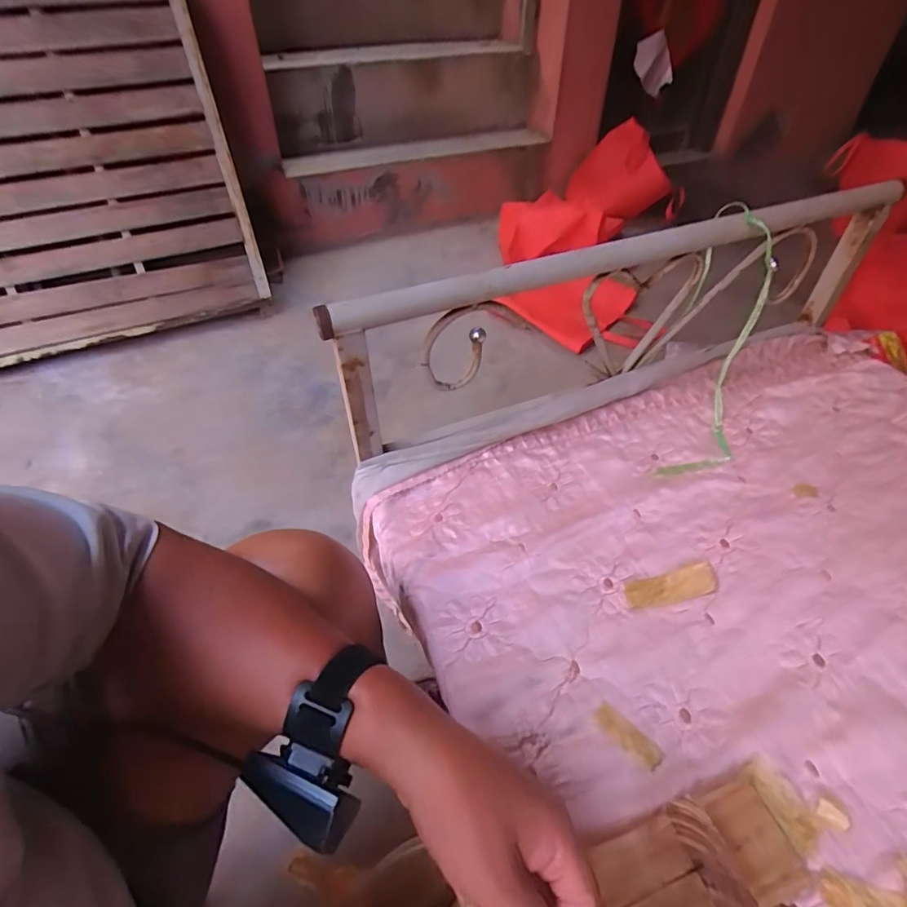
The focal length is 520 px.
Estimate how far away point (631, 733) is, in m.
0.435
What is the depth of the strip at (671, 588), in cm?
52.4
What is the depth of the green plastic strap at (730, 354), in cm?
65.9
